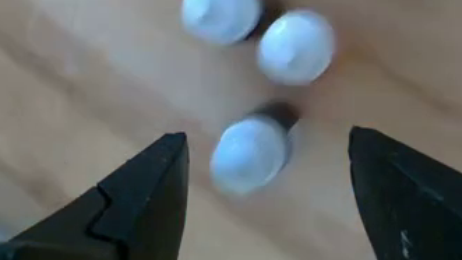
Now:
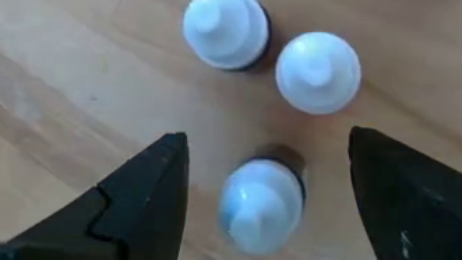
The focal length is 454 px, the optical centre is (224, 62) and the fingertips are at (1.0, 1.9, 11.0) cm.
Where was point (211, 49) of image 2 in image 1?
[205, 31]
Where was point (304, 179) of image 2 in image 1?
[293, 134]
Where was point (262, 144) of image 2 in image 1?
[261, 102]
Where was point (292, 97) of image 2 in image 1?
[270, 73]
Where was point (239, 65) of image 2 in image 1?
[231, 41]
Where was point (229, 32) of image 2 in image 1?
[218, 18]
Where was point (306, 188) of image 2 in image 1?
[295, 140]
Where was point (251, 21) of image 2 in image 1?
[238, 7]
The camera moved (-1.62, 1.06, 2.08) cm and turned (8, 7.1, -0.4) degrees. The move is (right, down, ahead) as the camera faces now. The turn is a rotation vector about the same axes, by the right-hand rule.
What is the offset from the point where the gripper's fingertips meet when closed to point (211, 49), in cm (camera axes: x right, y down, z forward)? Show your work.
In image 1: (205, 31)
Lens distortion: small
With the camera's turn undone = (205, 31) rotated by (-8, -7.1, 0.4) degrees = (148, 94)
Parallax in x = 148 - 211 = -63 px
Pixels from centre = 148 - 224 = -76 px
Depth = (focal length * move right - pixels from centre * move ahead) / parallax = (454 * (-1.62) - (-76) * 2.08) / (-63) = (-735.48 - (-158.08)) / (-63) = -577.4 / (-63) = 9.2 cm
Right of the camera = (x - centre x) * depth / focal length = (211 - 224) * 9.2 / 454 = -0.3 cm
Down from the camera = (y - centre y) * depth / focal length = (49 - 62) * 9.2 / 454 = -0.3 cm
Offset = (right, down, depth) - fingertips = (-0.3, -0.3, 9.2) - (1.0, 1.9, 11.0) = (-1.3, -2.2, -1.8) cm
Between the fingers? no
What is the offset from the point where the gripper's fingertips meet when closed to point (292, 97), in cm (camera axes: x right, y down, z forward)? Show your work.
In image 1: (270, 73)
Lens distortion: small
With the camera's turn undone = (270, 73) rotated by (-8, -7.1, 0.4) degrees = (213, 137)
Parallax in x = 213 - 292 = -79 px
Pixels from centre = 213 - 224 = -11 px
Depth = (focal length * move right - pixels from centre * move ahead) / parallax = (454 * (-1.62) - (-11) * 2.08) / (-79) = (-735.48 - (-22.88)) / (-79) = -712.6 / (-79) = 9.0 cm
Right of the camera = (x - centre x) * depth / focal length = (292 - 224) * 9.0 / 454 = 1.3 cm
Down from the camera = (y - centre y) * depth / focal length = (97 - 62) * 9.0 / 454 = 0.7 cm
Offset = (right, down, depth) - fingertips = (1.3, 0.7, 9.0) - (1.0, 1.9, 11.0) = (0.3, -1.2, -2.0) cm
Between the fingers? maybe
